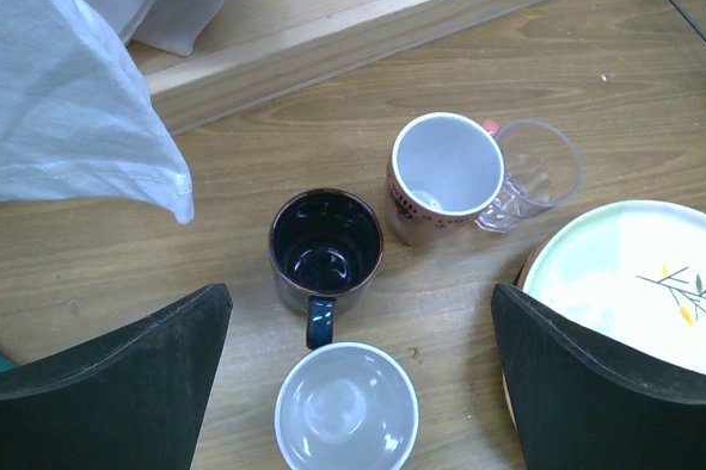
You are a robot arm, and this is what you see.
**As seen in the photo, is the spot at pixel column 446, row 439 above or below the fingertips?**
Below

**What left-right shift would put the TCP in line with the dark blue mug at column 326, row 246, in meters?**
Left 0.030m

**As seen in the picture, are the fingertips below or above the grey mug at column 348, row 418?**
Above

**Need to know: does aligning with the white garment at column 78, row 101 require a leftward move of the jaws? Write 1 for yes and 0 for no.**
1

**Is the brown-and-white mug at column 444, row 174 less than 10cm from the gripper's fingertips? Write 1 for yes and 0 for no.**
0

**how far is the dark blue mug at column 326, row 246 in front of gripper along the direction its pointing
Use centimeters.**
12.0cm

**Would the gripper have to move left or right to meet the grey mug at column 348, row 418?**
Left

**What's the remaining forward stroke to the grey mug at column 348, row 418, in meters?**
0.019m

